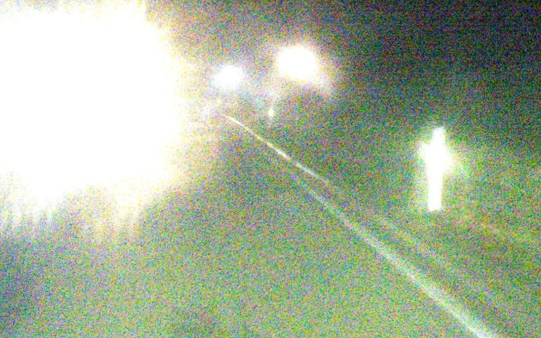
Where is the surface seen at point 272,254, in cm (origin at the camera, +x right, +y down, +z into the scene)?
(2, 79, 1790)

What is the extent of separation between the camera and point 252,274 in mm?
15911

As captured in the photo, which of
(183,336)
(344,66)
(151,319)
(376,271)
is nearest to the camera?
(183,336)

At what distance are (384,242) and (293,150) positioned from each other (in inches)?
1620

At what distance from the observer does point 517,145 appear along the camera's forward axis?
1888 centimetres

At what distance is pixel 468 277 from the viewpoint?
15.0 meters

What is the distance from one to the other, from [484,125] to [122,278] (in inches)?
276

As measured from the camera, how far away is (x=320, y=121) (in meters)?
60.3

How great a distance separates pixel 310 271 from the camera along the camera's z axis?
16.0 meters

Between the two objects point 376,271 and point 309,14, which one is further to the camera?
point 309,14

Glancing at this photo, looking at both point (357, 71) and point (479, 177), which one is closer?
point (479, 177)

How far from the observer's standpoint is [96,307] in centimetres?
1297

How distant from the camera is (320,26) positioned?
6020cm

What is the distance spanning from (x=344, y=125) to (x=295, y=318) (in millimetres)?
47642

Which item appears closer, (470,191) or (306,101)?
(470,191)

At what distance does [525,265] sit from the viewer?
15.6 m

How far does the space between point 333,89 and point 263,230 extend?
40006 mm

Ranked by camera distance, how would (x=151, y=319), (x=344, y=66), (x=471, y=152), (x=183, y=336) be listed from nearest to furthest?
1. (x=183, y=336)
2. (x=151, y=319)
3. (x=471, y=152)
4. (x=344, y=66)

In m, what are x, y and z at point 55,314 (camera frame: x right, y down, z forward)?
(-1.42, 0.96, 12.79)

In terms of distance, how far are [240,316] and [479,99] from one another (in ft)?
30.9

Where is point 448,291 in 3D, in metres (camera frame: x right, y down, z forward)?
(1.36, 0.93, 14.87)

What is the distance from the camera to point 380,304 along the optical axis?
13.6 meters

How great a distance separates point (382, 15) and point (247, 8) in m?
4.24
